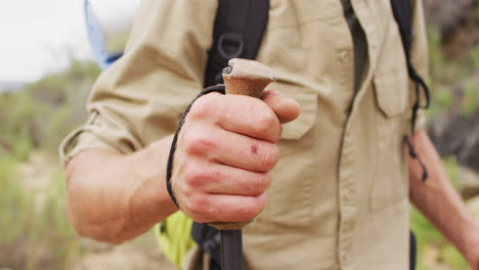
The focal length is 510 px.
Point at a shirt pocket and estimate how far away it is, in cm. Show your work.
Position in the image: (292, 169)
Endpoints: (281, 230), (306, 89)
Apparent size = √((306 - 281)² + (230 - 89)²) = 143 px
True size ≈ 15.1 cm
Distance from the camera = focal length · true size / apparent size = 510 · 15.1 / 143 = 53.9 cm
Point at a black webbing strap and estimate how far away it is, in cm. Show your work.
Position in the image: (176, 138)
Endpoints: (168, 193), (207, 87)
Apparent size = √((207 - 168)² + (193 - 87)²) = 113 px
True size ≈ 8.4 cm
Distance from the camera = focal length · true size / apparent size = 510 · 8.4 / 113 = 37.9 cm
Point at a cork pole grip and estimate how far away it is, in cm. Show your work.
Position in the image: (250, 87)
Endpoints: (227, 228), (248, 60)
Apparent size = √((248 - 227)² + (228 - 60)²) = 169 px
True size ≈ 11.7 cm
Distance from the camera = focal length · true size / apparent size = 510 · 11.7 / 169 = 35.3 cm
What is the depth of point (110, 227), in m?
0.475
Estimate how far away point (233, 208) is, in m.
0.362
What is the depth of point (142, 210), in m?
0.439
